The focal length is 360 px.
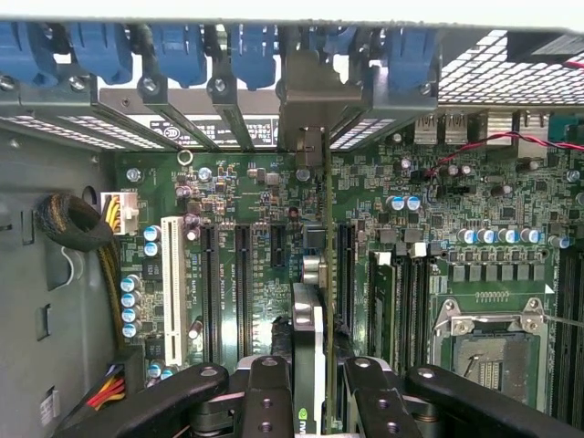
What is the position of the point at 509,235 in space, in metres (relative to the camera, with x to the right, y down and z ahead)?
(0.132, 0.008, 0.215)

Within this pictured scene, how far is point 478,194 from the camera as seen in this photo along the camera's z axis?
222mm

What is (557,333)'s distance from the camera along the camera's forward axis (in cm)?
23.1

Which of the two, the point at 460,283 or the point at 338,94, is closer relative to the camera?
the point at 338,94

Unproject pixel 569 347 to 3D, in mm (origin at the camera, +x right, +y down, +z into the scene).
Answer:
(181, 81, 231)

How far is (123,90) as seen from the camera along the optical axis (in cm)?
10.9

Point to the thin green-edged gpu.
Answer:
[308, 328]

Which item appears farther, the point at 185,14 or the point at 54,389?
the point at 54,389

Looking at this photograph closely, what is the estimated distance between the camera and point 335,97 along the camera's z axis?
0.11m

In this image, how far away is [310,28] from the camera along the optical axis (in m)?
0.10

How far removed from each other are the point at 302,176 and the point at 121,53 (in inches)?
5.27

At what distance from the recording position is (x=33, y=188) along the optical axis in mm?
150

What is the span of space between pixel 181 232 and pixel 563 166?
0.24m

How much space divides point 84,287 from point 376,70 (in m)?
0.18

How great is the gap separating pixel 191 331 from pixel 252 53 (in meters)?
0.17

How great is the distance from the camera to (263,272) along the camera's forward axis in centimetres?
22.0

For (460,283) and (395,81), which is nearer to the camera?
(395,81)

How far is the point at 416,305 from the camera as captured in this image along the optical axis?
0.734 ft
